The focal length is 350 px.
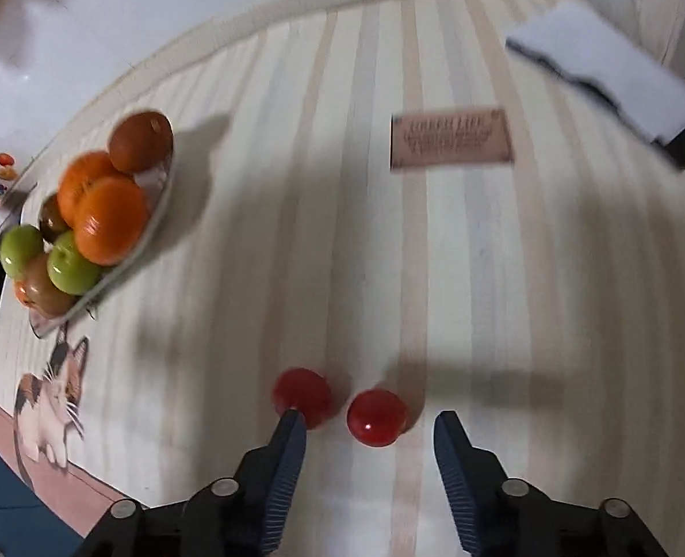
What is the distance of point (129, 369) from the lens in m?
0.237

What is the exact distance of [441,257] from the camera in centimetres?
17.9

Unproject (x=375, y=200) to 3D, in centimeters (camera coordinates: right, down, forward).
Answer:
(1.9, -4.6, 20.4)

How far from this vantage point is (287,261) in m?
0.211

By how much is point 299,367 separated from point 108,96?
1.714 feet

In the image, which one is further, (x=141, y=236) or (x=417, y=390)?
(x=141, y=236)

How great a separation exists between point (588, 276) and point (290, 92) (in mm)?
260

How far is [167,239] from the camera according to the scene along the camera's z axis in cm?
26.4

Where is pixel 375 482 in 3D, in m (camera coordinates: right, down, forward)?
(0.015, 0.098, 0.152)

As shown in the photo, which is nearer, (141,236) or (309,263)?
(309,263)

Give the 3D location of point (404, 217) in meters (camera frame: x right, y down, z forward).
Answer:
(0.033, -0.034, 0.194)

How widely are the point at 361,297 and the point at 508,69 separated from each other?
0.656ft

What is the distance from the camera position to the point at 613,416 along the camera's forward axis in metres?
0.122

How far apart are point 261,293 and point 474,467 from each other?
6.34 inches

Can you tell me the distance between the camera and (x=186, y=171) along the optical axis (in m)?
0.285

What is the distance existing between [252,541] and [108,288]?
30.1 cm

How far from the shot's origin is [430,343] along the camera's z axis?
6.54 inches

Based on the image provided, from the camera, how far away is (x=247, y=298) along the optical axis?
21.3 centimetres

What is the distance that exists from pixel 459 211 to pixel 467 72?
124 mm

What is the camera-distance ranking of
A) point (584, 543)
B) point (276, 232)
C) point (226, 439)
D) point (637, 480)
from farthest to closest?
1. point (276, 232)
2. point (226, 439)
3. point (637, 480)
4. point (584, 543)

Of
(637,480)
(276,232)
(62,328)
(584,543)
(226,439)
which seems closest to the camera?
(584,543)

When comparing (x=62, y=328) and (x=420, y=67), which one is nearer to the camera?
(x=420, y=67)

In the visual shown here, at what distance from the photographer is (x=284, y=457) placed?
0.085m
